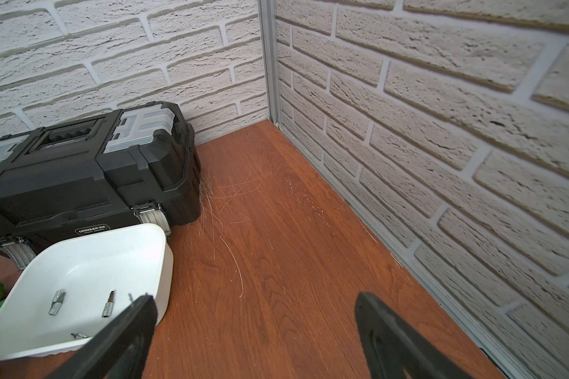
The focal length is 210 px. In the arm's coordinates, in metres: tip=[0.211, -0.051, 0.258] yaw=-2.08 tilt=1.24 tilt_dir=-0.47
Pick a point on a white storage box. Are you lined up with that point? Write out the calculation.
White storage box: pixel (120, 261)
Spot straight below the gripper: (285, 373)
Error right in the picture ≈ -0.295 m
Error up in the picture ≈ 0.156 m
Picture right, in the arm's axes = (cos(yaw), sin(yaw)) = (cos(-2.08), sin(-2.08)) = (-0.487, -0.873)
Picture up, in the arm's axes = (-sin(yaw), cos(yaw)) = (0.873, -0.487)
Move = error right × picture right + error up × picture up = -0.295 × (-0.487, -0.873) + 0.156 × (0.873, -0.487) = (0.280, 0.182) m
Goal = tip + move = (0.211, -0.051) + (0.280, 0.182) = (0.491, 0.131) m
Distance to move = √(0.280² + 0.182²) = 0.334 m
Lined up (within 0.02 m)? 0.334 ≥ 0.02, so no
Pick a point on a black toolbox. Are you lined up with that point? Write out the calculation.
Black toolbox: pixel (95, 174)
Spot straight below the gripper: (285, 373)
Error right in the picture ≈ -0.264 m
Error up in the picture ≈ 0.209 m
Picture right, in the arm's axes = (cos(yaw), sin(yaw)) = (cos(-2.08), sin(-2.08)) = (-0.487, -0.873)
Picture up, in the arm's axes = (-sin(yaw), cos(yaw)) = (0.873, -0.487)
Move = error right × picture right + error up × picture up = -0.264 × (-0.487, -0.873) + 0.209 × (0.873, -0.487) = (0.311, 0.129) m
Goal = tip + move = (0.211, -0.051) + (0.311, 0.129) = (0.522, 0.078) m
Distance to move = √(0.311² + 0.129²) = 0.337 m
Lined up (within 0.02 m)? 0.337 ≥ 0.02, so no
